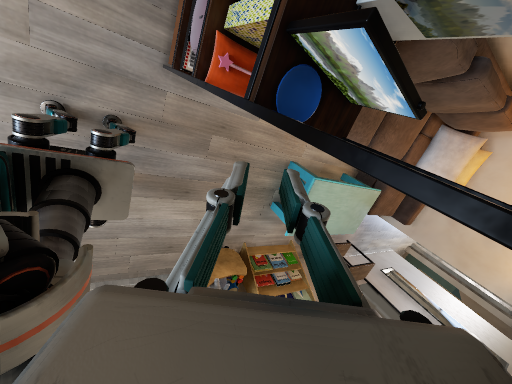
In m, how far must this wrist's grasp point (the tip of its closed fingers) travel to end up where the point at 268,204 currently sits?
2.073

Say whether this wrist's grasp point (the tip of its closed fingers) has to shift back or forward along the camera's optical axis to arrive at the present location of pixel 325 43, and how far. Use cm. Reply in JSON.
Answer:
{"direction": "forward", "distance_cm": 11.8}

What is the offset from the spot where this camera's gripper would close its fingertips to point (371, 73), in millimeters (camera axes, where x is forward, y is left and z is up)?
(122, -152, 160)

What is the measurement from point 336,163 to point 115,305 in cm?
255.5

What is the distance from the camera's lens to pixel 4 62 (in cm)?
98.3

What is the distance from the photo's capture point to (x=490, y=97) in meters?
1.400

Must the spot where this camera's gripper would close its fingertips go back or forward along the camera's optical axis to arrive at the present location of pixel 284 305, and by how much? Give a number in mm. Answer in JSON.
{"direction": "back", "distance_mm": 116}

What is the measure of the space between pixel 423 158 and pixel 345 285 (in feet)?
9.303

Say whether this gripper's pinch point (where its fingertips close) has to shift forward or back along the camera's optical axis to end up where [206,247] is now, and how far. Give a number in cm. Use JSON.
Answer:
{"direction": "back", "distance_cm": 8.4}

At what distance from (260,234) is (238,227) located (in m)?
0.337

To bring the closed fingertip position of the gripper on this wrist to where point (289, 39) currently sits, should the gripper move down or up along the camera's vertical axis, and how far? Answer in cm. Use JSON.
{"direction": "up", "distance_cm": 23.4}

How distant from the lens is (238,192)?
0.133 m

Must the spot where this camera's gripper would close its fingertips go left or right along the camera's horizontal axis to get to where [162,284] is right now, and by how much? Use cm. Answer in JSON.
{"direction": "left", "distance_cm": 3.2}

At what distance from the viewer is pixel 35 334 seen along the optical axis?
0.765 feet

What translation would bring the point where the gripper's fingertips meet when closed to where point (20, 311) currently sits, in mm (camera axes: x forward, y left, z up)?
(42, 244, -124)

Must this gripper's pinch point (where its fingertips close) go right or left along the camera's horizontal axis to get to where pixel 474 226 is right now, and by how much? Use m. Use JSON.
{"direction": "right", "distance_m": 0.121}

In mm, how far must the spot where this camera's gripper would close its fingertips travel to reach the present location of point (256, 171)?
1787

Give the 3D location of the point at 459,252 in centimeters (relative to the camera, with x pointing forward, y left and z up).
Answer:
(236.5, -225.0, -66.9)

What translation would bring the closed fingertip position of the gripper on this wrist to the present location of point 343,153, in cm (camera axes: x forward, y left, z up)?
(3.0, -7.6, 3.3)

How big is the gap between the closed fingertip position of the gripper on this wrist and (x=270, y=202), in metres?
2.072
